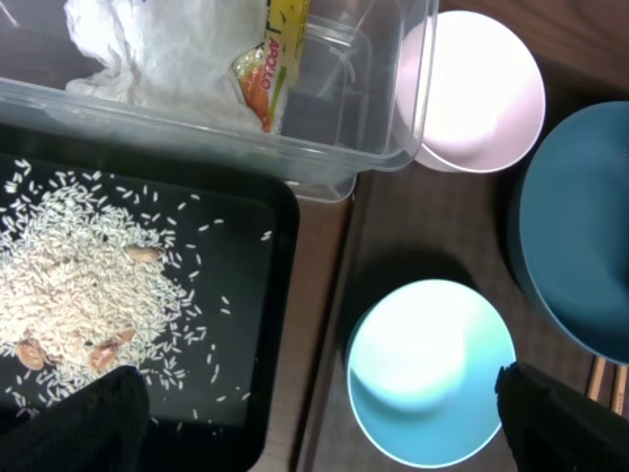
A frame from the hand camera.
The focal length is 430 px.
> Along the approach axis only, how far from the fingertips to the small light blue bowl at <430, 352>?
7.0 inches along the approach axis.
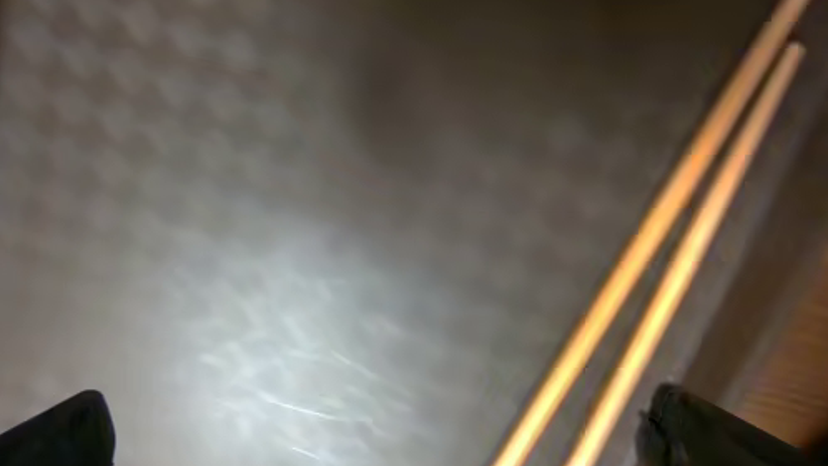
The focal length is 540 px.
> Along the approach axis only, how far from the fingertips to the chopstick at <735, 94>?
4.5 inches along the approach axis.
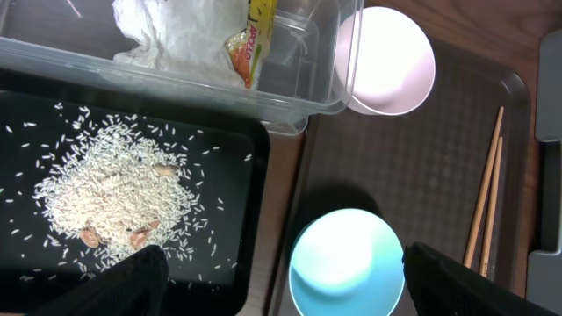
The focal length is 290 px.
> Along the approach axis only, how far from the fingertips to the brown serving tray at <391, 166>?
9.3 inches along the approach axis.
